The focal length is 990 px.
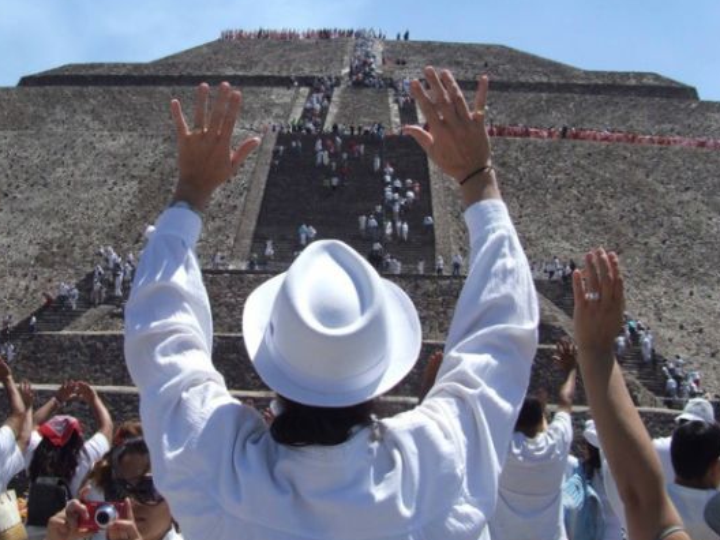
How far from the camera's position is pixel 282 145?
104 feet

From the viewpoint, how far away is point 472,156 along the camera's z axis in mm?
2338

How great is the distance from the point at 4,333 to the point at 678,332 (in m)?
14.6

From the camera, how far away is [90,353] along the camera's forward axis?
53.9ft

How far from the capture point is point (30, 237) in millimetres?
28186

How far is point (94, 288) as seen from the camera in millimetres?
21447

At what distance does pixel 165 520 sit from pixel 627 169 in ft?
107

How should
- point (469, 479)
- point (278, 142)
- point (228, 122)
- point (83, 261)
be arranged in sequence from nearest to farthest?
point (469, 479), point (228, 122), point (83, 261), point (278, 142)

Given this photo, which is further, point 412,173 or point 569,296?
point 412,173

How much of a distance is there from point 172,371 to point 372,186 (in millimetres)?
27198

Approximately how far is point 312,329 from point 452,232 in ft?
82.4

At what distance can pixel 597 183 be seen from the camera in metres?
32.6

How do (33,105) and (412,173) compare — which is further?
(33,105)

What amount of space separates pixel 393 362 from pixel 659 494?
2.23 ft

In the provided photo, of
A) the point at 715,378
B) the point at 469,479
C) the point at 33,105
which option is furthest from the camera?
the point at 33,105

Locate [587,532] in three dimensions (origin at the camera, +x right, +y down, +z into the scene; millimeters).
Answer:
(1124, 1300, 4936)

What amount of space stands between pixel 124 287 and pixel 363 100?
2241 centimetres

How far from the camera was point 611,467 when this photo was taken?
7.29ft

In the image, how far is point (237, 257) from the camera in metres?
25.0

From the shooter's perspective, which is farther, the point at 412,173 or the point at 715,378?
the point at 412,173

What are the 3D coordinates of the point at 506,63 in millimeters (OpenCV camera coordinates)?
(7952, -11214, 53649)

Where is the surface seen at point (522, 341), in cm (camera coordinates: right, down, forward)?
(34, 15, 207)

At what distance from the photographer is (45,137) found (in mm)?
37095
